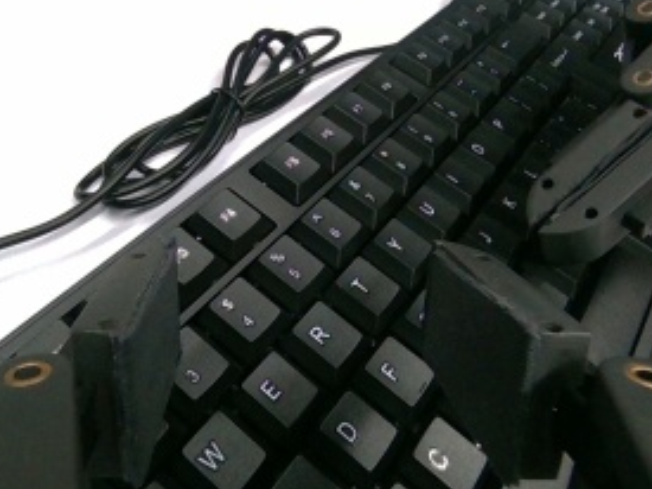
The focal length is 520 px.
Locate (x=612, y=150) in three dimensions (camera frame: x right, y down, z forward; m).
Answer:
(0.073, -0.024, 0.142)

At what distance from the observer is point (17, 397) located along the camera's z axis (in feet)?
0.183

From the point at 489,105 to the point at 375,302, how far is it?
0.111 m

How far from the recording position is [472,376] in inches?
3.29

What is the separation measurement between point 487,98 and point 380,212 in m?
0.080

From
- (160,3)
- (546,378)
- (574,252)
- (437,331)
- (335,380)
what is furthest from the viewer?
(160,3)

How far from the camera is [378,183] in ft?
0.530

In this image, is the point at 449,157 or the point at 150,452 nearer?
the point at 150,452

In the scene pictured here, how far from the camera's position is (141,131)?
0.172 metres

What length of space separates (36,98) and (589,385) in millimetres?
193

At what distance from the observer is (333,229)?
0.146 m

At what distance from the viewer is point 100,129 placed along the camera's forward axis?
178mm

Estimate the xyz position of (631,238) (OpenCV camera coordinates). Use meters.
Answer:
(0.097, -0.002, 0.178)

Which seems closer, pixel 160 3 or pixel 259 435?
pixel 259 435

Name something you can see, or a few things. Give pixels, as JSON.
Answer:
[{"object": "coiled cable", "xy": [219, 115]}]

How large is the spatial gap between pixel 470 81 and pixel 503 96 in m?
0.019

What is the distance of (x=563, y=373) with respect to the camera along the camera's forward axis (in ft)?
0.233

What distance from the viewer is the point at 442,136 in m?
0.183
